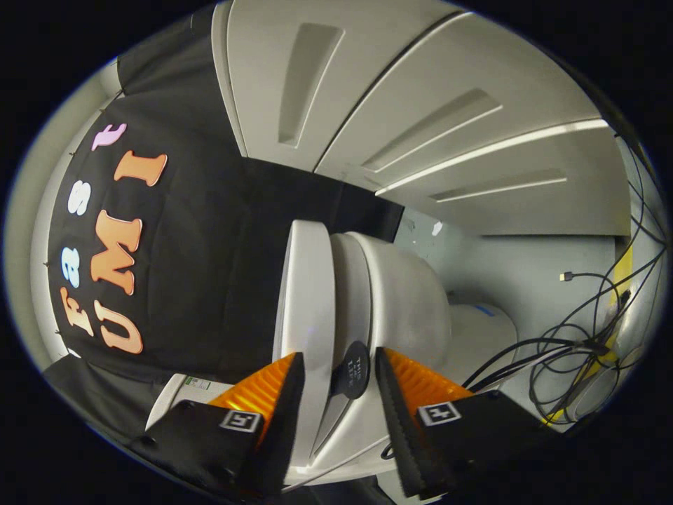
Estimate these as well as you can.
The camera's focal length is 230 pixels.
distance camera to the spot at (274, 252) (cm) = 101
the spot at (284, 221) depth (from camera) (cm) = 101
straight-line distance the spot at (284, 221) to the spot at (312, 212) (cm) = 14
sensor-to-spot at (312, 212) distance (cm) = 106
farther target (the spot at (335, 193), the spot at (247, 193)) = spot at (335, 193)
real distance the spot at (247, 193) to the spot at (148, 196) (cm) = 51
